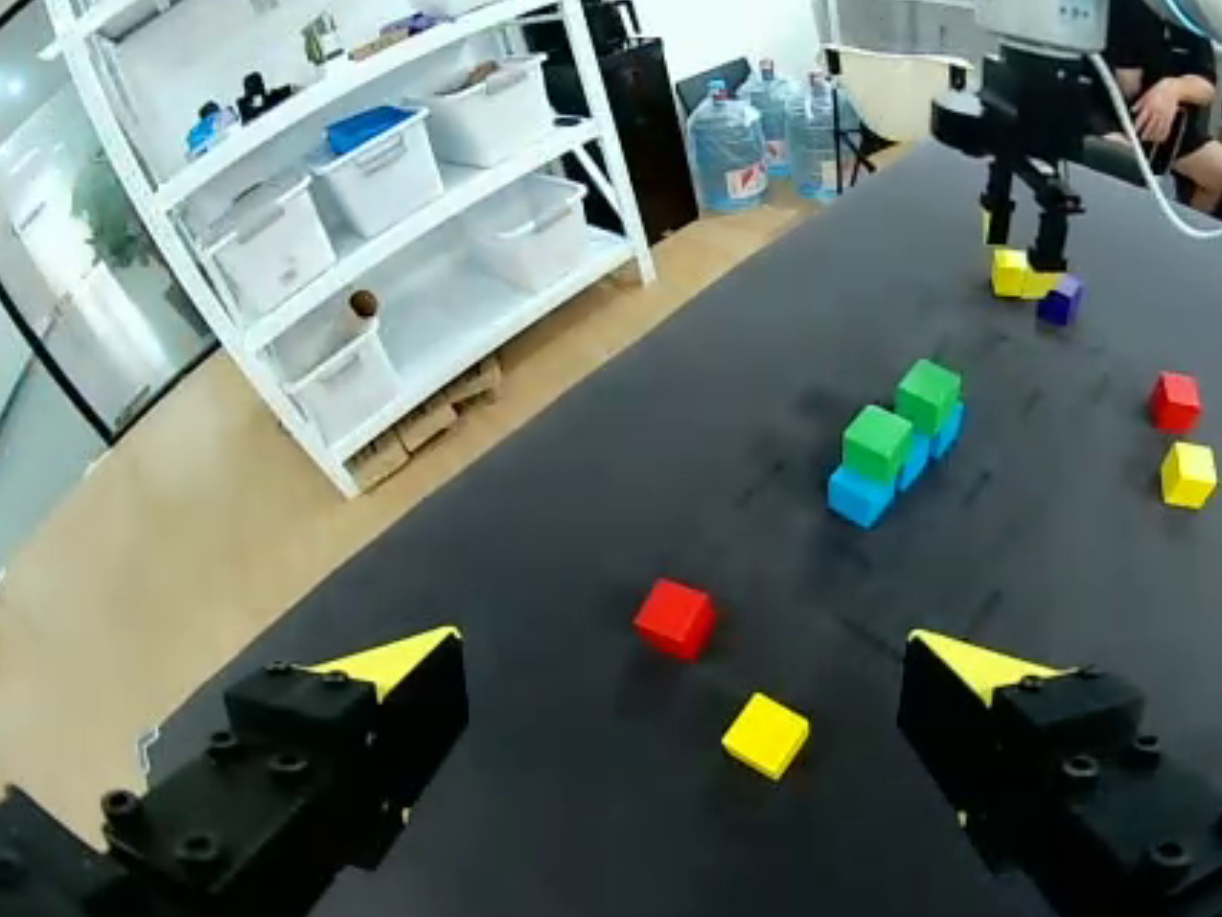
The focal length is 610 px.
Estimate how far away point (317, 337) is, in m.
1.396
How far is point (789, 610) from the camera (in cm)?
32.5
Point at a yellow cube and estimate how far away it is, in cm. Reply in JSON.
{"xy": [763, 737], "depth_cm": 25.1}
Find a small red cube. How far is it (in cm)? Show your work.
Location: (674, 619)
Endpoints: (641, 605), (708, 632)
Apparent size = √((708 - 641)² + (632 - 605)²) = 72 px
Real size ≈ 3.8 cm
Distance = focal length × real size / apparent size = 610 × 3.8 / 72 = 32.2 cm
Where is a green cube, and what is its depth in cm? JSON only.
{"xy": [878, 435], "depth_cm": 32.4}
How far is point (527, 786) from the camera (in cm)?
27.7
